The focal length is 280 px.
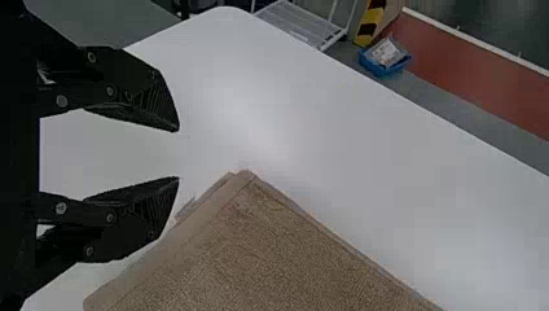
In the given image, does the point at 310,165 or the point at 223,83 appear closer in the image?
the point at 310,165

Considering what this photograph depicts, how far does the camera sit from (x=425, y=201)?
29.4 centimetres

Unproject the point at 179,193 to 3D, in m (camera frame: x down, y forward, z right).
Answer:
(0.037, 0.260, -0.088)

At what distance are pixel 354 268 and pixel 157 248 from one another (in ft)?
0.55

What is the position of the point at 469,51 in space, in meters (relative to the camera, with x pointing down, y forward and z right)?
(-0.845, 2.272, 1.594)

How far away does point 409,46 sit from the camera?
217.5cm

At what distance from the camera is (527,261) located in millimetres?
270

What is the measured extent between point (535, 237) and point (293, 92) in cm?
30.6

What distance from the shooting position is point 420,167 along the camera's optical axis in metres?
0.32

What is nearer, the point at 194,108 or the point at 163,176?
the point at 163,176

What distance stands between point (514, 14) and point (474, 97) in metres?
1.70

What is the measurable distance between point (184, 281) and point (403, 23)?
2.73m

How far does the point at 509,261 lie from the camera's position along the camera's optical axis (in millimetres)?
267

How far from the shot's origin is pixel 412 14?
249.0 cm

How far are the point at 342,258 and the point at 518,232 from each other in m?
0.20

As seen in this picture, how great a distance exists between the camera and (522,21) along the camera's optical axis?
2727 mm

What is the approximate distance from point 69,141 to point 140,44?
173mm

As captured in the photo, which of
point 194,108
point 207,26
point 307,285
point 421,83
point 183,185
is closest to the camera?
point 307,285

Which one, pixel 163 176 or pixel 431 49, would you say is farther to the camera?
pixel 431 49

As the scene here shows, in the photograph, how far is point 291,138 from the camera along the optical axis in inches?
12.57

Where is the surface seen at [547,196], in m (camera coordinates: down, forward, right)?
(0.049, 0.323, 0.317)

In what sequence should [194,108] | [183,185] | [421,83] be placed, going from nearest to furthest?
[183,185] < [194,108] < [421,83]

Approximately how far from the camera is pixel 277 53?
41.1 centimetres
